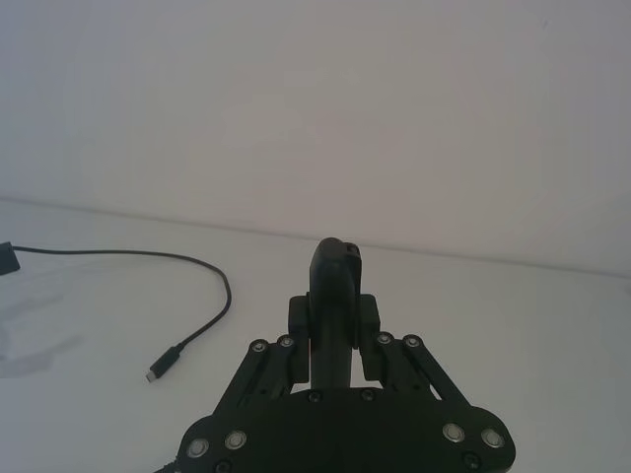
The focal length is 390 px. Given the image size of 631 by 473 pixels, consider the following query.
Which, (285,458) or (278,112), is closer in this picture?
(285,458)

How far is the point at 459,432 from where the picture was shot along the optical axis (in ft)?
0.328

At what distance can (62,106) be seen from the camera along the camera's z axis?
23.20 inches

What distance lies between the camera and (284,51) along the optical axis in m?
0.489

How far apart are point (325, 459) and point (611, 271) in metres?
0.584

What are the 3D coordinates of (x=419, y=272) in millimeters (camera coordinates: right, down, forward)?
(125, 44, 475)

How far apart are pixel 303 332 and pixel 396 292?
0.296 meters

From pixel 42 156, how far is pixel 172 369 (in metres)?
0.518

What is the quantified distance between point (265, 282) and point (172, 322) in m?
0.111

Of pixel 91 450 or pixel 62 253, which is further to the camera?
pixel 62 253

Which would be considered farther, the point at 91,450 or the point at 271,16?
the point at 271,16

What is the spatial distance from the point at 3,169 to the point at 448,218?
29.41 inches

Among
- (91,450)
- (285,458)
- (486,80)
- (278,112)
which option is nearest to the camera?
(285,458)

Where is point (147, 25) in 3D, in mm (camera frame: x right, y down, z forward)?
(-225, -281, 508)

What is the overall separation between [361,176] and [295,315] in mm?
409

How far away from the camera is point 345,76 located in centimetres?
48.8

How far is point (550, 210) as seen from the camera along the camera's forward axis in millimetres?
507

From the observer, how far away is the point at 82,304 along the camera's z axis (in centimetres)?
41.4

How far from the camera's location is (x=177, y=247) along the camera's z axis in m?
0.531

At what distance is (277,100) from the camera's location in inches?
20.49

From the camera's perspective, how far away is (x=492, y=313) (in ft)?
1.325

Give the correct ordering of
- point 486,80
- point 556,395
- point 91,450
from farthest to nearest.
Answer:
1. point 486,80
2. point 556,395
3. point 91,450

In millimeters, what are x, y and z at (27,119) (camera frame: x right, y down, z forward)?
(-463, -187, 612)
